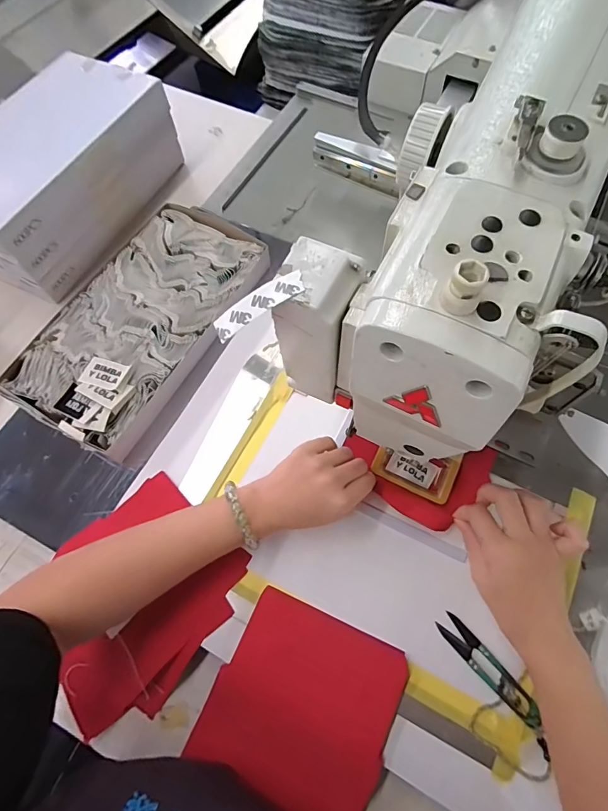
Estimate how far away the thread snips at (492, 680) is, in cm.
37.2
